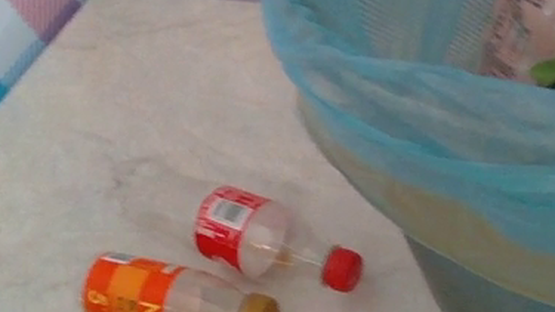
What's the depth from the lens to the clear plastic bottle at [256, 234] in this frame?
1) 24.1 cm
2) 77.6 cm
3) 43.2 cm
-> 3)
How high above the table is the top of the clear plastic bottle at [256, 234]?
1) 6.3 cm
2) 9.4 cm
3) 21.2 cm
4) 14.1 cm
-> 1)
